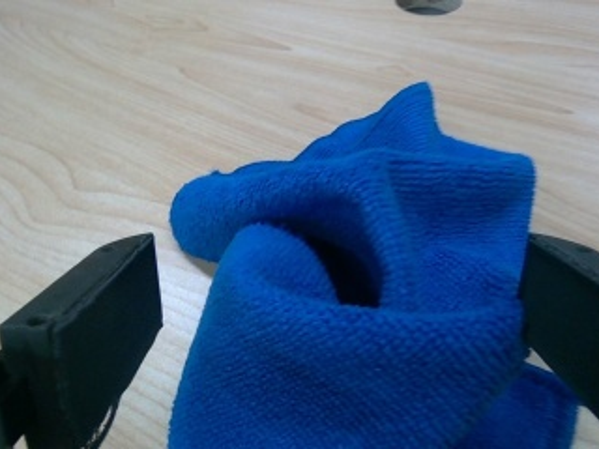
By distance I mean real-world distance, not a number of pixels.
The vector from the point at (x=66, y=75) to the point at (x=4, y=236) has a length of 137 mm.
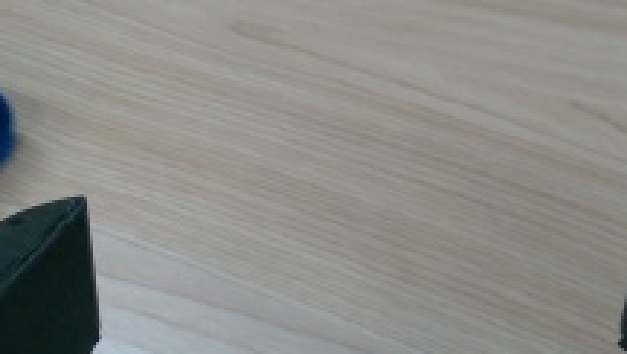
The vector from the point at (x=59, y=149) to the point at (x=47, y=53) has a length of 49 mm.
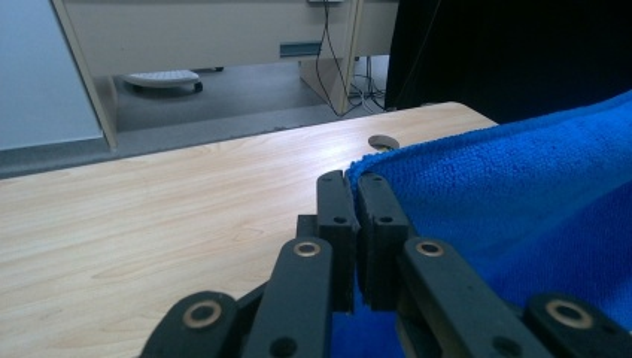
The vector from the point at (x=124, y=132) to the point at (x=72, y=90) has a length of 317 mm.
